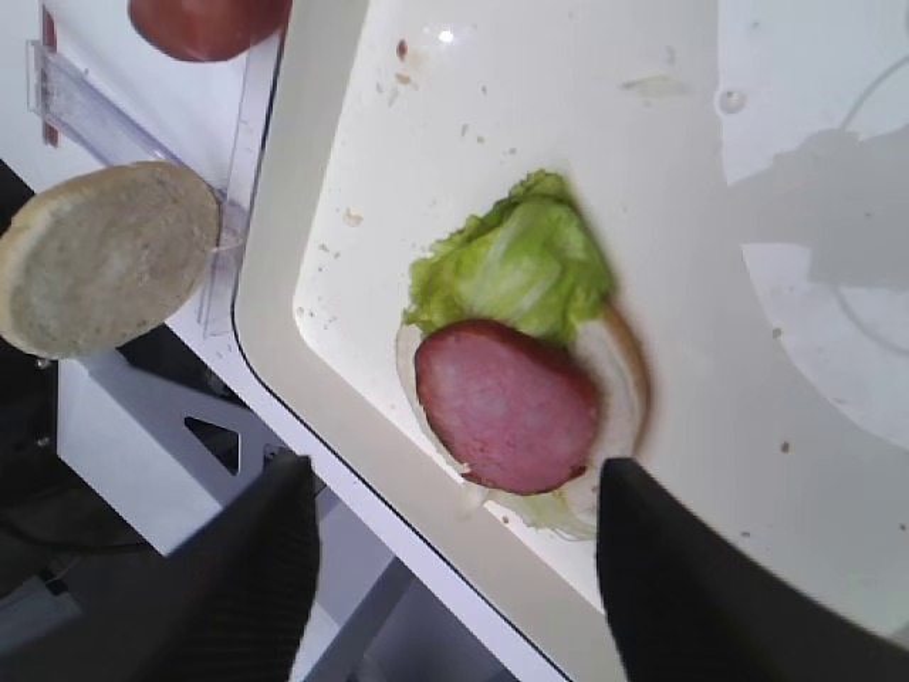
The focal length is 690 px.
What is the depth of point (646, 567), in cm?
9.5
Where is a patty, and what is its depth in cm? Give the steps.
Pixel: (513, 408)
Edges: (416, 371), (589, 447)
Size in the image = √((589 − 416)² + (447 − 371)²) = 189 px
Physical size ≈ 5.8 cm
Depth = focal length × physical size / size in the image = 690 × 5.8 / 189 = 21.2 cm
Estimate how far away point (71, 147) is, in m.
0.36
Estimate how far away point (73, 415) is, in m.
0.43
